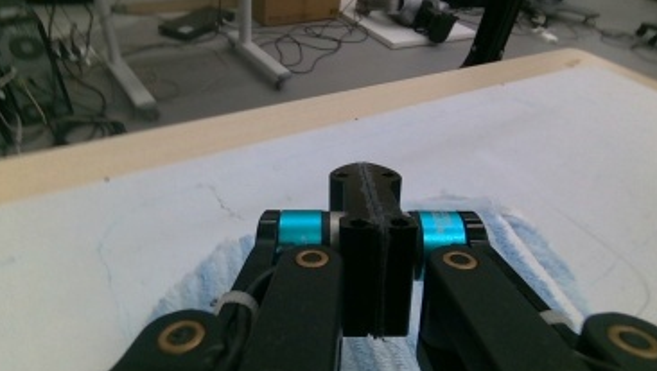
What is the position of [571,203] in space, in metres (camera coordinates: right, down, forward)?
(0.181, 0.013, 0.291)

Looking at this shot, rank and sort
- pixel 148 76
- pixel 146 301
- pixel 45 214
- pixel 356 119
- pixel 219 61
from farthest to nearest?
pixel 219 61 > pixel 148 76 > pixel 356 119 > pixel 45 214 > pixel 146 301

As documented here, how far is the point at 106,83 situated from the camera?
1522mm

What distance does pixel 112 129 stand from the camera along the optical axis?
4.300 ft

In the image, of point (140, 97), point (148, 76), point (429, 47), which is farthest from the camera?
point (429, 47)

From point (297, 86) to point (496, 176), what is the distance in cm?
146.5

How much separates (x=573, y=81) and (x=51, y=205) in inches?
21.19

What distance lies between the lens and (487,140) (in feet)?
1.12

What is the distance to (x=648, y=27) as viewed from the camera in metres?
2.84

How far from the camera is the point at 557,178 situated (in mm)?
312

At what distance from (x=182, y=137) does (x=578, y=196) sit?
0.31 m

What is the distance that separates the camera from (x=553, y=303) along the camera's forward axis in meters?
0.22

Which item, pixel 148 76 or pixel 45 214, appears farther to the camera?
pixel 148 76

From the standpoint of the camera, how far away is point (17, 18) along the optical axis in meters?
1.12

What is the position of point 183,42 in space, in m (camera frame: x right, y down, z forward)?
(-0.711, -0.707, 1.890)

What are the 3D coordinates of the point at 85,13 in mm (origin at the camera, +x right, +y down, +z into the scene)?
(-1191, -844, 1864)

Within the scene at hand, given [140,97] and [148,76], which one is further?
[148,76]

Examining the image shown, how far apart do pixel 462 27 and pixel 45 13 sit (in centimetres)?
225.2

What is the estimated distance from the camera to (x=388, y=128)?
0.34 meters

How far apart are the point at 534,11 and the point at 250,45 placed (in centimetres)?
221.6

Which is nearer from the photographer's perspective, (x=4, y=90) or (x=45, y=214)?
(x=45, y=214)

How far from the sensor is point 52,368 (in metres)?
0.16

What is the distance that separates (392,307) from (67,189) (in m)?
0.24
